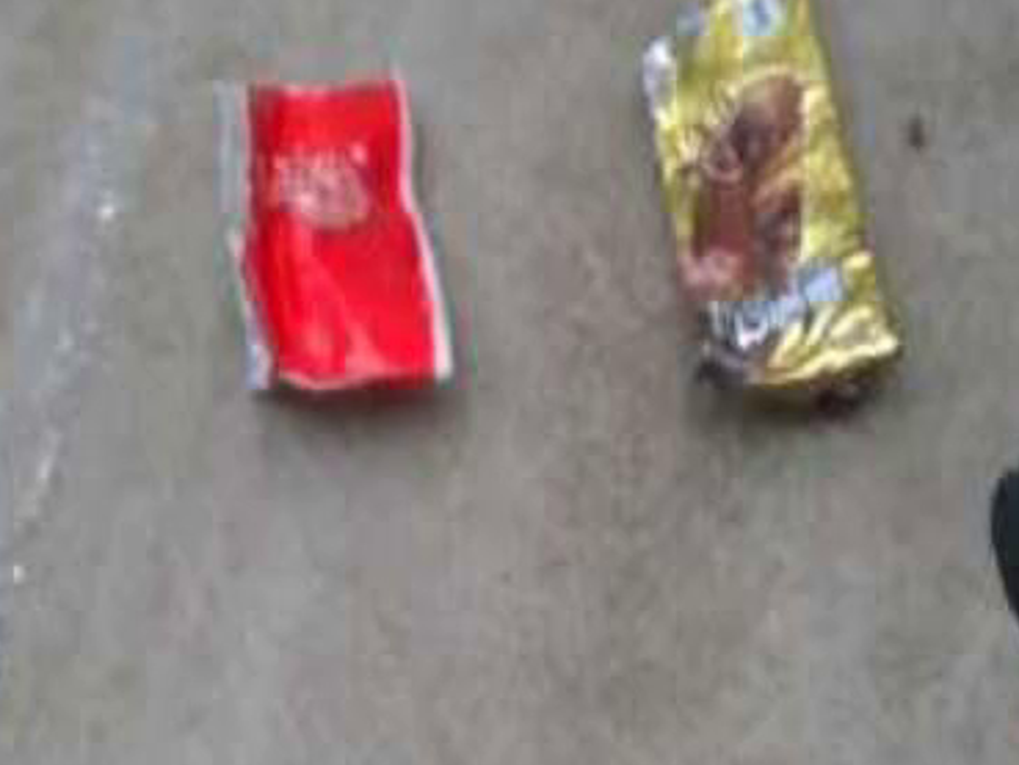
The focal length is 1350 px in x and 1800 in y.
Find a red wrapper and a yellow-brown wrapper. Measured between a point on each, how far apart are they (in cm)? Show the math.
Red wrapper: pixel (343, 230), depth: about 57.3 cm
Yellow-brown wrapper: pixel (769, 167), depth: about 55.4 cm
Gap across the image: about 17.6 cm
Depth gap = 57.3 - 55.4 = 1.9 cm
Straight-line distance = sqrt(gap across the image^2 + depth gap^2) = sqrt(17.6^2 + 1.9^2) = 17.7 cm
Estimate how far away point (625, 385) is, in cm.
53.4
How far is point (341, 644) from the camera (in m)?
0.515
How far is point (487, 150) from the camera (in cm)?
62.8
